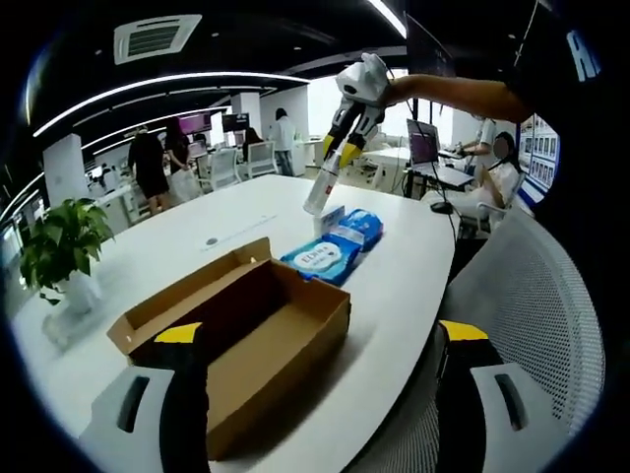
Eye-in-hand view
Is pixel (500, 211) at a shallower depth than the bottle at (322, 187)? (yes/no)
No
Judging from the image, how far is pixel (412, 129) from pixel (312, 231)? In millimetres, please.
Estimated: 703 mm.
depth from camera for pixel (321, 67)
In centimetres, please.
Looks like 423.7 cm.
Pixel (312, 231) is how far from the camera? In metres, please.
Looks like 0.609 m.
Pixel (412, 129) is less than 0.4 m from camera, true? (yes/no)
No
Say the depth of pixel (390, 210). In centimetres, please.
Pixel (390, 210) sits about 73.2 cm away.
